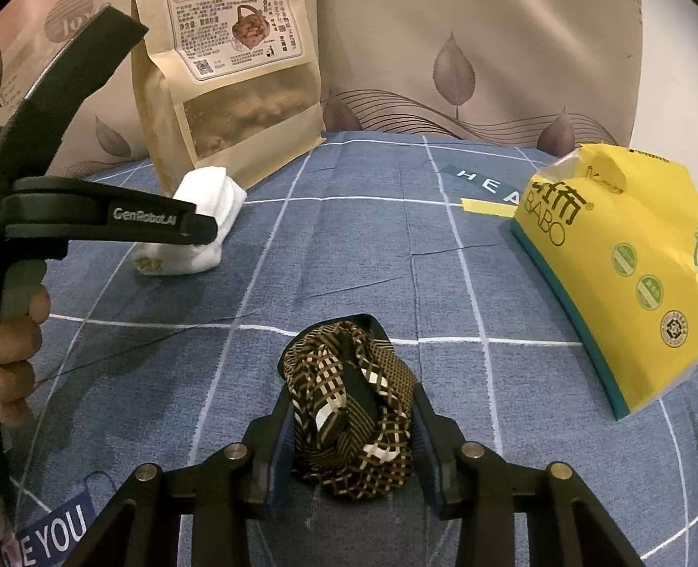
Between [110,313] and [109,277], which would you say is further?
[109,277]

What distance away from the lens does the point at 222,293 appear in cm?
16.3

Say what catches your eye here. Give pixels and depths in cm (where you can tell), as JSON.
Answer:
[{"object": "sock", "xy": [209, 195], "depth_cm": 18.6}, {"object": "tall snack bag", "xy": [231, 74], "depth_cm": 19.0}, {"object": "yellow tissue pack", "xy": [627, 275]}, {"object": "bundled brown-and-black patterned cloth", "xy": [352, 410], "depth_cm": 9.3}]

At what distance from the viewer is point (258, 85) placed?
0.711ft

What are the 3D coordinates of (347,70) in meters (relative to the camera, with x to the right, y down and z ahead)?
(-0.002, -0.246, 0.293)

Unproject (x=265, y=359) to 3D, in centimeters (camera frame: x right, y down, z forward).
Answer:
(-3.8, 3.4, 13.3)

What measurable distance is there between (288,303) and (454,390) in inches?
3.60

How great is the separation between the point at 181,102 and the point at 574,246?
0.260 meters

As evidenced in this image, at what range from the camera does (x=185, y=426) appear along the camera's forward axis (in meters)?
0.109

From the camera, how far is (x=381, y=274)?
6.70 inches

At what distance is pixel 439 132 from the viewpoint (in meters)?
0.343

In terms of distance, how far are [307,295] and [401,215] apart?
0.094m

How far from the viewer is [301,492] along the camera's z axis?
0.301 ft

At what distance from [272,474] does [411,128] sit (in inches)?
14.91

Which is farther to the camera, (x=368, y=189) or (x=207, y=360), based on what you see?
(x=368, y=189)

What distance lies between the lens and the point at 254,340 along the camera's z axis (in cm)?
14.1

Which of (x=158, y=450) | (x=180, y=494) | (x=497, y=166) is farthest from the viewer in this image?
(x=497, y=166)

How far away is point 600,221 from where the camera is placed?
0.116 m
